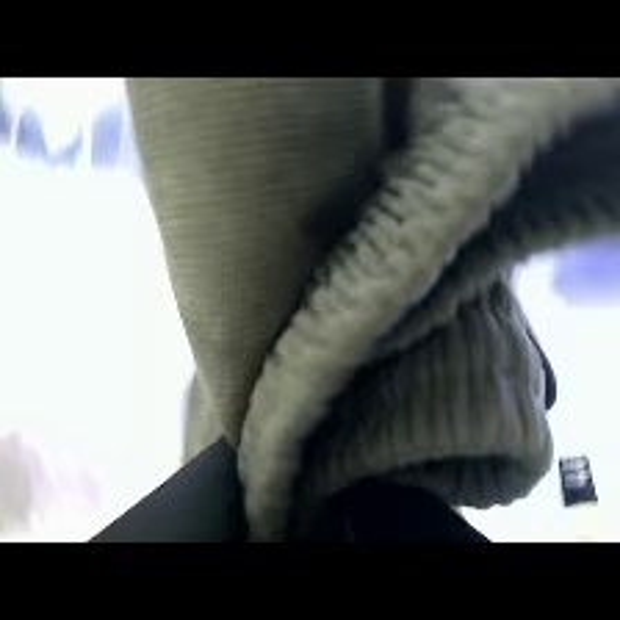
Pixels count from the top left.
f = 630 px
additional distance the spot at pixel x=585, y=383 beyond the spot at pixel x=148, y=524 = 24.4 cm
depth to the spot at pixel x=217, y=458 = 13.6 cm
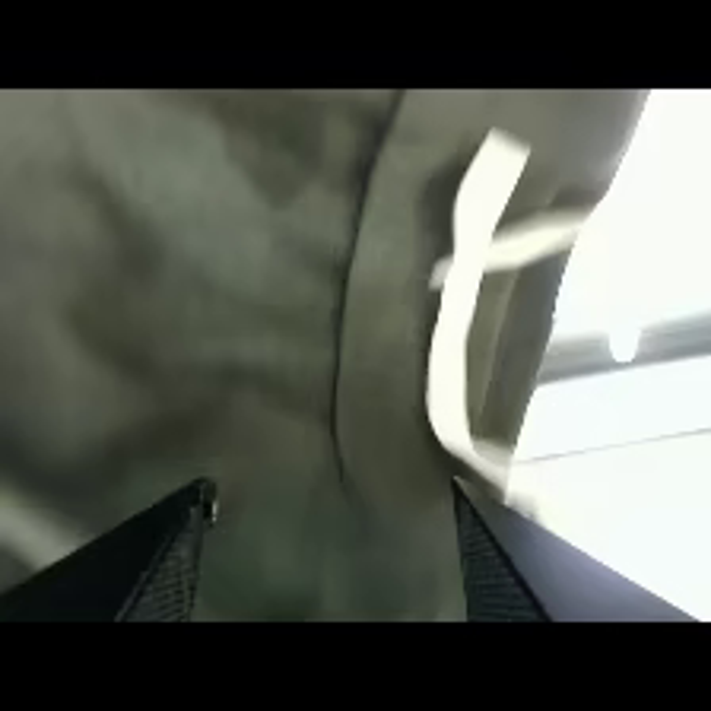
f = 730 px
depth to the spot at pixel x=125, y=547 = 12.5 cm
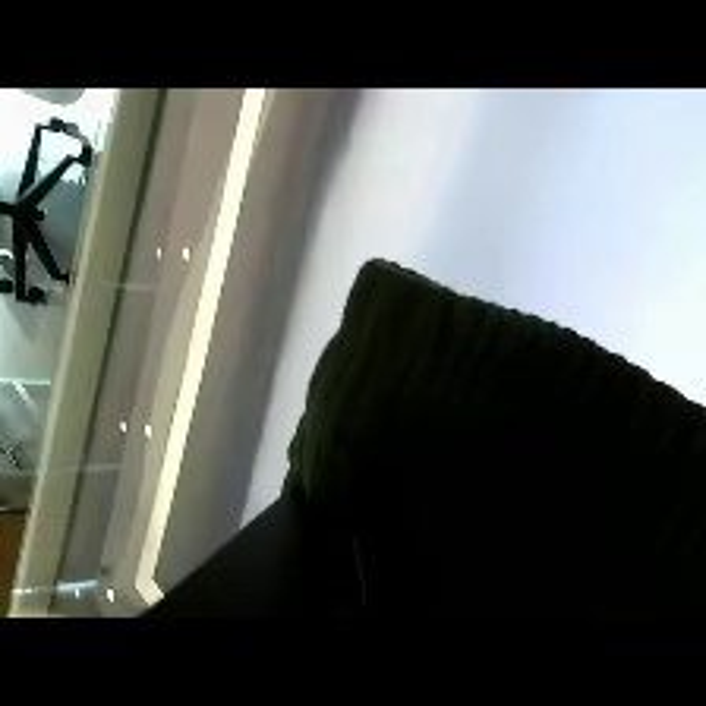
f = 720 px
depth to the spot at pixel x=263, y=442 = 48.2 cm
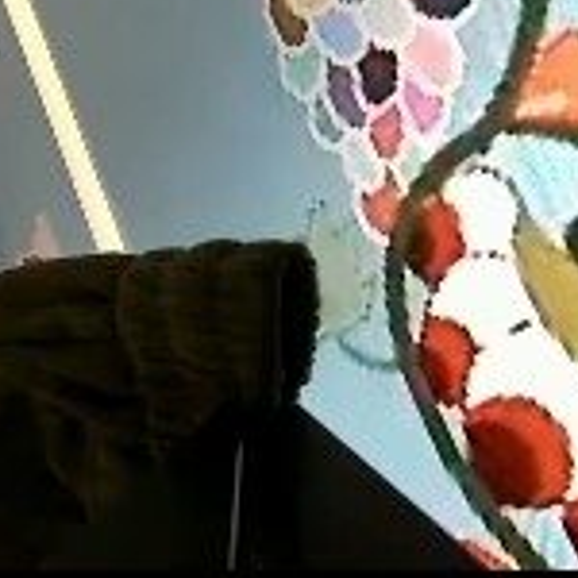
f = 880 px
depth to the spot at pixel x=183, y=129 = 29.8 cm
